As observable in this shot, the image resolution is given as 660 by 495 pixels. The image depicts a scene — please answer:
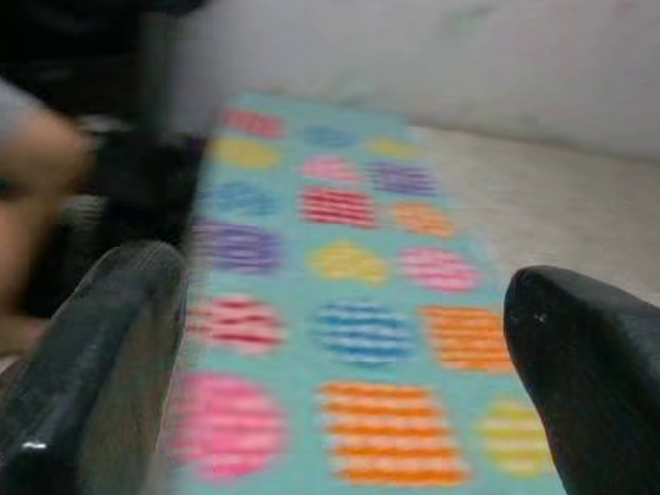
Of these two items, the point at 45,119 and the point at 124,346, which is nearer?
the point at 124,346

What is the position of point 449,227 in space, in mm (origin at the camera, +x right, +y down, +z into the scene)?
(208, -34, 1024)

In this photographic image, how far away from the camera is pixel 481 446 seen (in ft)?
1.958

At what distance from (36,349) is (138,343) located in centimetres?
1.2

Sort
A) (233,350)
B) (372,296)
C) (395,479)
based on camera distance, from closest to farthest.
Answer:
(395,479), (233,350), (372,296)

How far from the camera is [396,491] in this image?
0.526 metres

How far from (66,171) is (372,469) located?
0.666 metres

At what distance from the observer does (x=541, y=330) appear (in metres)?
0.093

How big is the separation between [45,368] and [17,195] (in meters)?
0.963

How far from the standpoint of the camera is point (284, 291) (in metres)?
0.759

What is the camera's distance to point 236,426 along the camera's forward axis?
1.810 ft

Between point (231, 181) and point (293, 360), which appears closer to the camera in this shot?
point (293, 360)

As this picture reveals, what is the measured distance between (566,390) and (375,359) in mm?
610

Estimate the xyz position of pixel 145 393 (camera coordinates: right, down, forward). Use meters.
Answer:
(-0.025, 0.020, 0.078)

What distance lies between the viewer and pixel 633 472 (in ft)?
0.224

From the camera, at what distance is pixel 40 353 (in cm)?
6.5

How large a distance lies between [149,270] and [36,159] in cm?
90.6

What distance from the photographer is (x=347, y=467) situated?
539 millimetres

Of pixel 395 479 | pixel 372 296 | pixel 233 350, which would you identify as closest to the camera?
pixel 395 479

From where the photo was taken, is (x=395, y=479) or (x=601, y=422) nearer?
(x=601, y=422)

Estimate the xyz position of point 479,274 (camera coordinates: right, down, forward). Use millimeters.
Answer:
(230, 43, 907)

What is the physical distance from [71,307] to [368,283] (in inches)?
29.55

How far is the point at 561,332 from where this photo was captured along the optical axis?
0.087m
